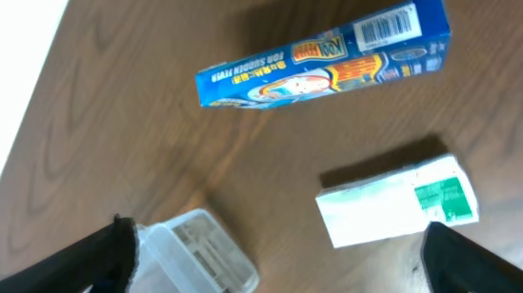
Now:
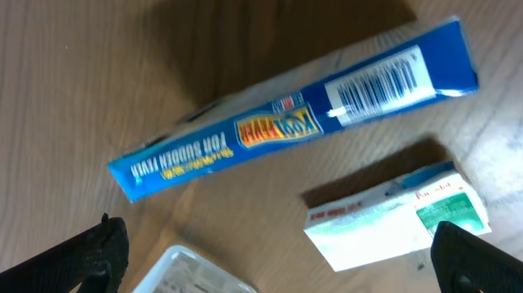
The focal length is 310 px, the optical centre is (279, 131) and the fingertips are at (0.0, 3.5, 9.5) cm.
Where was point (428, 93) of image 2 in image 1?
[417, 34]
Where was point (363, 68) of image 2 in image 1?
[378, 14]
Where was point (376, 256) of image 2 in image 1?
[374, 234]
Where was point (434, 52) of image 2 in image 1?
[423, 7]
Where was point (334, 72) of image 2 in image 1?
[362, 18]
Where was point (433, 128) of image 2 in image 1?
[439, 128]
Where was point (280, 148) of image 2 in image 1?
[317, 67]
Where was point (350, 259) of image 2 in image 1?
[350, 235]
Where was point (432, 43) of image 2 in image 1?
[423, 1]
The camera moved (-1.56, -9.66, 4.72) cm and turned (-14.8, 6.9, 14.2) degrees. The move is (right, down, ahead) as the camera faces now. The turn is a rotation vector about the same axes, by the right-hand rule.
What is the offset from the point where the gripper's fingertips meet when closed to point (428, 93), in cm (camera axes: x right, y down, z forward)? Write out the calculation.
In image 1: (417, 34)
Lens distortion: small
Without the rotation = (417, 34) rotated by (14.8, -6.9, -14.2) degrees = (350, -88)
Disparity in y = -88 - 93 = -181 px
Pixels from centre = -88 - 131 = -219 px
Depth = (focal length × move down - pixels from centre × move ahead) / disparity = (310 × (-9.66) - (-219) × 4.72) / (-181) = (-2994.6 - (-1033.68)) / (-181) = -1960.92 / (-181) = 10.8 cm
Right of the camera = (x - centre x) × depth / focal length = (428 - 279) × 10.8 / 310 = 5.2 cm
Down from the camera = (y - centre y) × depth / focal length = (93 - 131) × 10.8 / 310 = -1.3 cm
Offset = (right, down, depth) - fingertips = (5.2, -1.3, 10.8) - (0.0, 3.5, 9.5) = (5.2, -4.8, 1.3) cm
Would closing now pinch that exact spot? no
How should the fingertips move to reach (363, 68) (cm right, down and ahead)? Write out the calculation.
In image 1: (378, 14)
Lens distortion: small
Without the rotation = (378, 14) rotated by (14.8, -6.9, -14.2) degrees = (304, -104)
Disparity in y = -104 - 68 = -172 px
Pixels from centre = -104 - 131 = -235 px
Depth = (focal length × move down - pixels from centre × move ahead) / disparity = (310 × (-9.66) - (-235) × 4.72) / (-172) = (-2994.6 - (-1109.2)) / (-172) = -1885.4 / (-172) = 11.0 cm
Right of the camera = (x - centre x) × depth / focal length = (363 - 279) × 11.0 / 310 = 3.0 cm
Down from the camera = (y - centre y) × depth / focal length = (68 - 131) × 11.0 / 310 = -2.2 cm
Offset = (right, down, depth) - fingertips = (3.0, -2.2, 11.0) - (0.0, 3.5, 9.5) = (3.0, -5.7, 1.5) cm
Would closing now pinch that exact spot? no
